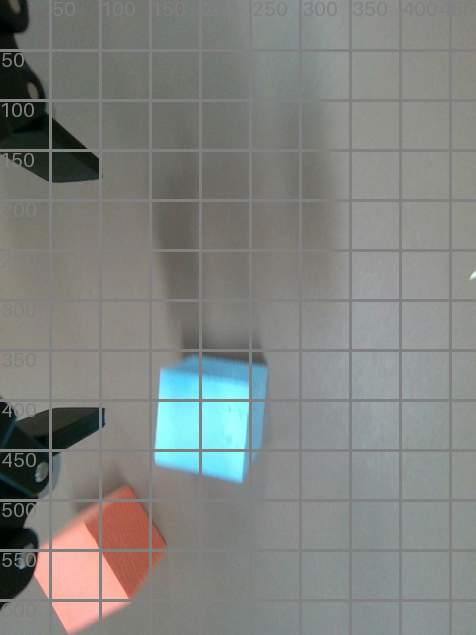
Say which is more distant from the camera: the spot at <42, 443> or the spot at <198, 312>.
My answer is the spot at <198, 312>.
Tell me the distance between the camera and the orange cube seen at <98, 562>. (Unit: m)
Approximately 0.262 m.
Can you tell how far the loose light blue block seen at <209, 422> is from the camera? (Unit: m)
Approximately 0.235 m.
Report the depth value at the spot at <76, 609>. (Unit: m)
Around 0.268 m.
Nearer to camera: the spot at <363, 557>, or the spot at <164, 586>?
The spot at <363, 557> is closest.
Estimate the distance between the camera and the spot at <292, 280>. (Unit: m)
Around 0.272 m.
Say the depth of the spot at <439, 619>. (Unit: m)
Approximately 0.264 m.
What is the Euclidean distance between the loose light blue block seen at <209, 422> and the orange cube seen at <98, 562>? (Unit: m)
About 0.134 m apart.
